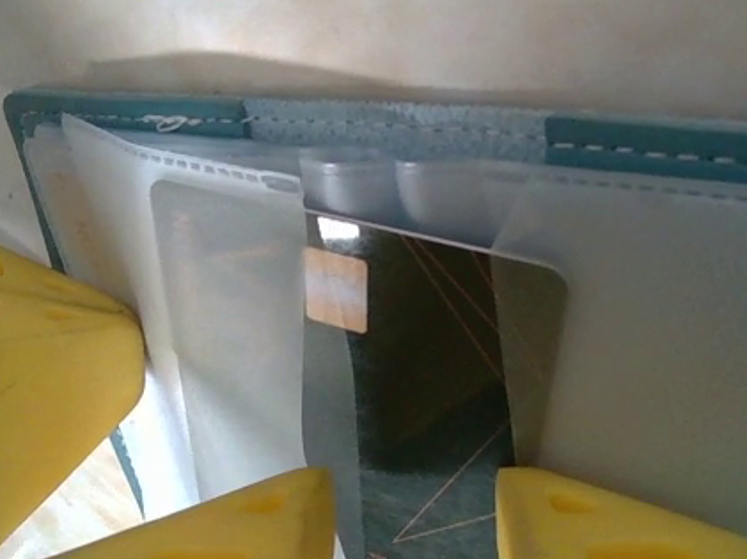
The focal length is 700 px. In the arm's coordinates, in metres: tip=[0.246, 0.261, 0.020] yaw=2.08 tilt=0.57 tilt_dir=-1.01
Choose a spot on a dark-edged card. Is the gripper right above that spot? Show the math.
Dark-edged card: at (416, 318)
Going straight down, the gripper lands at: (430, 484)
Gap right in the image ~ -0.003 m
Gap up in the image ~ 0.026 m
Image right, in the arm's axes = (cos(yaw), sin(yaw)) = (cos(2.08), sin(2.08)) = (-0.487, 0.873)
Image up, in the arm's axes = (-sin(yaw), cos(yaw)) = (-0.873, -0.487)
Move = gap right * image right + gap up * image up = -0.003 * (-0.487, 0.873) + 0.026 * (-0.873, -0.487) = (-0.021, -0.015) m
Target = tip + move = (0.246, 0.261) + (-0.021, -0.015) = (0.225, 0.246) m
Distance to move = sqrt((-0.021)**2 + (-0.015)**2) = 0.026 m
Lined up (within 0.02 m)? 0.026 >= 0.02, so no
